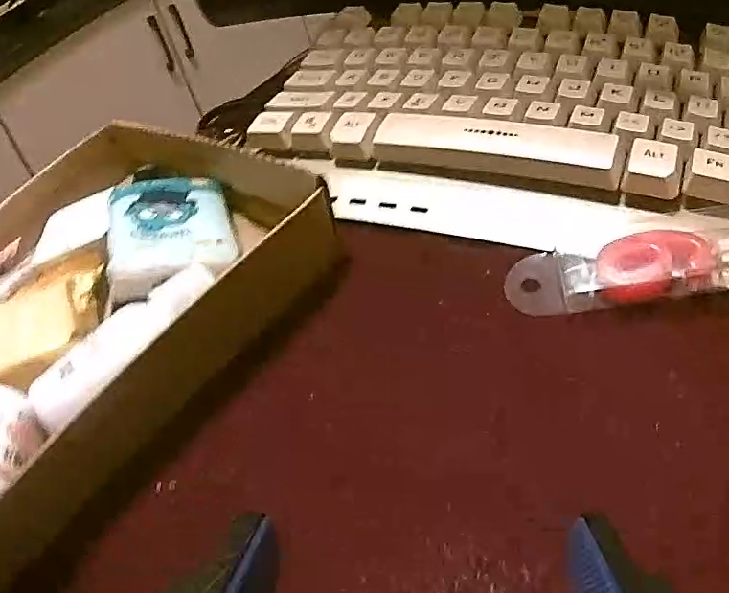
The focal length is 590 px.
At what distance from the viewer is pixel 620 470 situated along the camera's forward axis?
147mm

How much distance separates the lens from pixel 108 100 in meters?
1.00

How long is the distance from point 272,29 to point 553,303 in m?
1.29

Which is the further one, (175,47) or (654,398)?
(175,47)

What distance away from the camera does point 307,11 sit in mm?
350

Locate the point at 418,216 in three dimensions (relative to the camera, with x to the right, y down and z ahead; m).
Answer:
(0.022, -0.033, 0.240)

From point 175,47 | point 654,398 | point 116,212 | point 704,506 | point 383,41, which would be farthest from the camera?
point 175,47

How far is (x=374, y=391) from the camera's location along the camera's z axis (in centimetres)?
18.9

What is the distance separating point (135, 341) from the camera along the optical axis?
186 millimetres

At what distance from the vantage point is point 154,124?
1101mm

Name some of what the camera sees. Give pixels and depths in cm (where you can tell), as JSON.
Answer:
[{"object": "white keyboard", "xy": [574, 121], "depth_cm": 22.3}, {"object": "red ring", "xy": [650, 269]}, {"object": "cardboard box", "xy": [239, 303], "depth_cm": 20.3}]

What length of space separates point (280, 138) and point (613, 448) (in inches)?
8.26

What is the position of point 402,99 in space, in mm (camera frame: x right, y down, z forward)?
(17, -94, 269)

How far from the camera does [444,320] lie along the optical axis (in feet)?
0.67

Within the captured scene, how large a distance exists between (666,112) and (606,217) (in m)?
0.06

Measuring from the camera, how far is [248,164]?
247 millimetres

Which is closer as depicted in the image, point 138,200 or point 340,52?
point 138,200

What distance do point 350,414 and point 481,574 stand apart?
67 millimetres
